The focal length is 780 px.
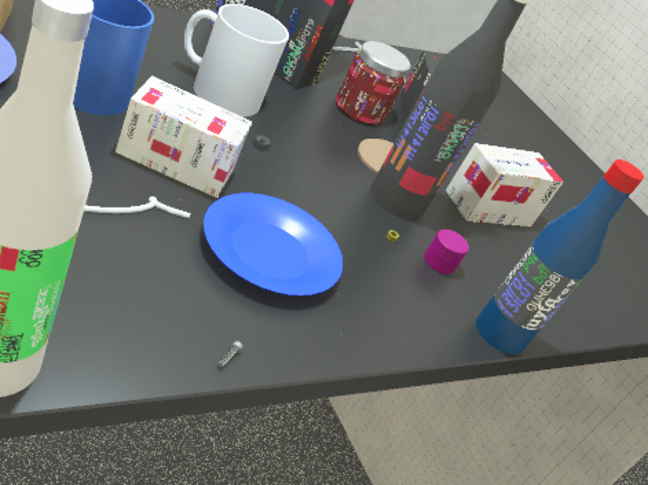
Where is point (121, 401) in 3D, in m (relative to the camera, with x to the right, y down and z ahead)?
(-0.158, 0.124, 0.603)

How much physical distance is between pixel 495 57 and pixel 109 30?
1.363ft

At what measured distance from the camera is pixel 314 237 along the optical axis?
0.847m

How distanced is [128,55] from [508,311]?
0.490 metres

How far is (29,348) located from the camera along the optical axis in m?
0.544

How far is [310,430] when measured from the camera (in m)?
1.901

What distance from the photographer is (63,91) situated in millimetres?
435

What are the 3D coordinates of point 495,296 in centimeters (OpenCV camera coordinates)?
(18.3, 5.7, 84.2)

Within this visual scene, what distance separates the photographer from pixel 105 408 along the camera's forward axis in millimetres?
597

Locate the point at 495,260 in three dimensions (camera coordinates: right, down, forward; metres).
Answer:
(0.213, 0.022, 0.982)

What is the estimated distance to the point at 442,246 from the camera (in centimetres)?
89.5

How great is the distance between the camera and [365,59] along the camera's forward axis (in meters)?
1.072

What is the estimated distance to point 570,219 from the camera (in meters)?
0.768

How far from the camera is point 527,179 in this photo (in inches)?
39.67
